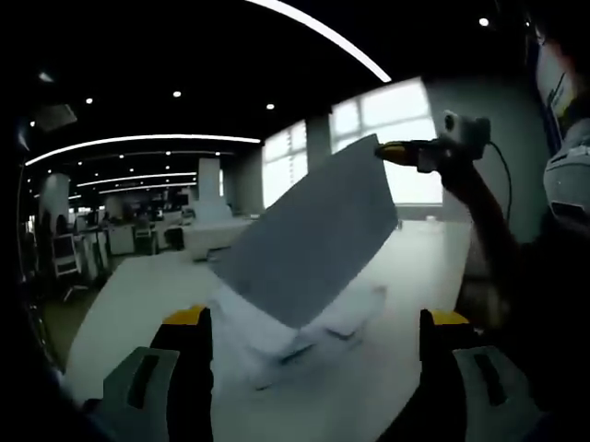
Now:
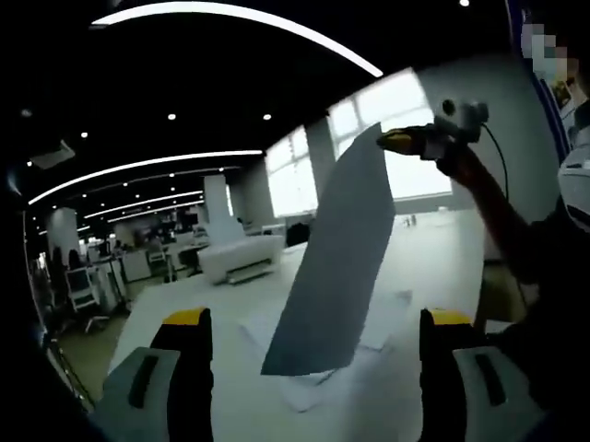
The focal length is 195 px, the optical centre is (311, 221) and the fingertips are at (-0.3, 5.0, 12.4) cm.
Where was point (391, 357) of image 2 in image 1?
[359, 346]
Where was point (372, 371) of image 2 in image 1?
[339, 356]
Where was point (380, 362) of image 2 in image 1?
[347, 348]
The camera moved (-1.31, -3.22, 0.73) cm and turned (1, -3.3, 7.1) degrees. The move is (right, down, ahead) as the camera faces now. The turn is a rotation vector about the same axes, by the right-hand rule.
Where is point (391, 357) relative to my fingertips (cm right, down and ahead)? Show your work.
Same point in image 1: (359, 346)
Lens distortion: too large to triangulate
Depth by eye ≈ 24.2 cm
Right of the camera ≈ 13.1 cm
Down from the camera ≈ 22.3 cm
Offset = (right, down, depth) − fingertips = (13.1, 22.3, 24.2) − (-0.3, 5.0, 12.4) = (13.4, 17.3, 11.8) cm
Would closing now pinch that exact spot? no
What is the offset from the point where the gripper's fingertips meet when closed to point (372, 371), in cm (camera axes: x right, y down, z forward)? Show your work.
Same point in image 1: (339, 356)
Lens distortion: too large to triangulate
Depth by eye ≈ 22.2 cm
Right of the camera ≈ 9.4 cm
Down from the camera ≈ 23.0 cm
Offset = (right, down, depth) − fingertips = (9.4, 23.0, 22.2) − (-0.3, 5.0, 12.4) = (9.7, 18.0, 9.8) cm
Would closing now pinch that exact spot? no
